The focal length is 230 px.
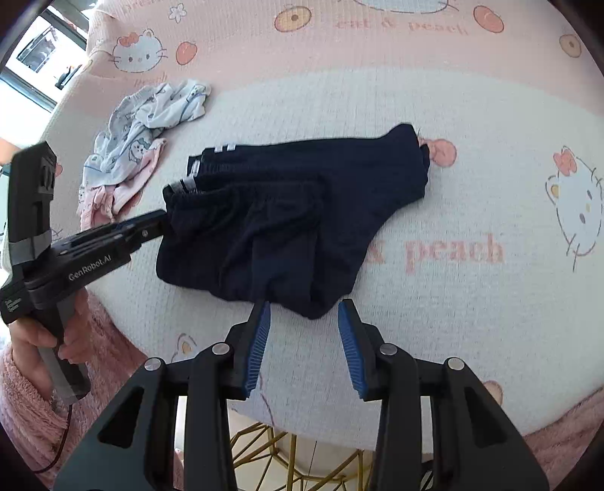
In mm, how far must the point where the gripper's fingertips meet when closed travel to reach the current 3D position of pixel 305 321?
65

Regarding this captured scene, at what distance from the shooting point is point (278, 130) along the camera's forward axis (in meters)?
0.264

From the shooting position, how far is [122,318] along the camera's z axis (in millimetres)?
273

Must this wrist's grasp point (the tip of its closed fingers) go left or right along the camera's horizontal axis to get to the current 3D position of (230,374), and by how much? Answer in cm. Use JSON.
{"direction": "left", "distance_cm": 2.5}

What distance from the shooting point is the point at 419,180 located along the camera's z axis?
0.177 m

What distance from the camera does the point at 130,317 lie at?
0.265 metres

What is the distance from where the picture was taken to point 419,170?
178mm

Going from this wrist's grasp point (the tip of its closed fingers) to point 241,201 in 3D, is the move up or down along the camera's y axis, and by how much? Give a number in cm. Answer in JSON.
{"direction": "up", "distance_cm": 8.0}

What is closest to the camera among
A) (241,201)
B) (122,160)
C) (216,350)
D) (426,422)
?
(216,350)

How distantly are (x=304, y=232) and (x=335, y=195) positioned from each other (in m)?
0.043

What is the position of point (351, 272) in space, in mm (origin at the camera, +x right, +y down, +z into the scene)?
(40, 17, 179)

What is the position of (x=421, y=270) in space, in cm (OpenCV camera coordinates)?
(9.9, 1.7, 17.2)

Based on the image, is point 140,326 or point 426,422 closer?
point 426,422

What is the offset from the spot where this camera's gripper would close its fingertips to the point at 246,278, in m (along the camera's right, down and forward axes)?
(-0.047, -0.012, 0.067)

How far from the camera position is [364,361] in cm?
7.4

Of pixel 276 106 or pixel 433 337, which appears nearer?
pixel 433 337

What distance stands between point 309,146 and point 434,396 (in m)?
0.224

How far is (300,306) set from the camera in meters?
0.177

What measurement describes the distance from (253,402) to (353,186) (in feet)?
0.729

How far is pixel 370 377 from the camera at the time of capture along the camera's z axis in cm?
6.7

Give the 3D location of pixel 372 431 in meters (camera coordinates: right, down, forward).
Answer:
(0.062, 0.155, 0.147)

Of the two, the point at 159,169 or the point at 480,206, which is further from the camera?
the point at 159,169

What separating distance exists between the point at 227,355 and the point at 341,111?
0.275 m

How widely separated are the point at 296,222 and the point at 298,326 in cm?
8.7

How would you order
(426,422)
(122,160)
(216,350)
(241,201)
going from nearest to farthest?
(216,350)
(426,422)
(241,201)
(122,160)

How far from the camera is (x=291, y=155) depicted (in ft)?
0.720

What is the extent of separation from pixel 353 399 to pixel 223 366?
14.1 centimetres
